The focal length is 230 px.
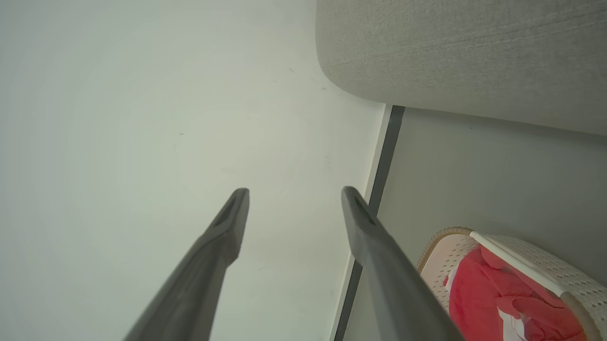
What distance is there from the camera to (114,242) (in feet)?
2.04

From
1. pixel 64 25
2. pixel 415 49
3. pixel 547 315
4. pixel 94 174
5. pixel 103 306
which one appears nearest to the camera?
pixel 415 49

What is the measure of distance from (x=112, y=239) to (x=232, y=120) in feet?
1.52

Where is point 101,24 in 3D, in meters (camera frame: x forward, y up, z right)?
(0.450, 0.336, -0.415)

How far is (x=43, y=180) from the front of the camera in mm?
524

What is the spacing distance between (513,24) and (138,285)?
3.044 feet

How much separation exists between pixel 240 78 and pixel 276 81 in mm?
87

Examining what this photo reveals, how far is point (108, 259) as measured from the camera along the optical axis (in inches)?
24.95

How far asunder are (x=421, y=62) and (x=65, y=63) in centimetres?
67.3

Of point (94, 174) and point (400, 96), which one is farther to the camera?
point (94, 174)

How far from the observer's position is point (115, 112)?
1.686 feet

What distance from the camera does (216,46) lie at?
51.4 centimetres

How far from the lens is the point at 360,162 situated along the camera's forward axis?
2.347ft

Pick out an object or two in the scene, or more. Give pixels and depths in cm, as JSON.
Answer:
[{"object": "seat", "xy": [474, 47], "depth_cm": 17.2}, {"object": "basket", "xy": [545, 265], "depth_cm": 28.4}, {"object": "red clothing", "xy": [479, 294], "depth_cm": 38.0}]

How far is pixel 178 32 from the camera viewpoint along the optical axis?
1.600ft

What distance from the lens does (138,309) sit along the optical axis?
2.334ft

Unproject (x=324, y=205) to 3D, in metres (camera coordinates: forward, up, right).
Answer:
(0.742, -0.052, 0.064)

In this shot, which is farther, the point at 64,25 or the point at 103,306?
the point at 103,306
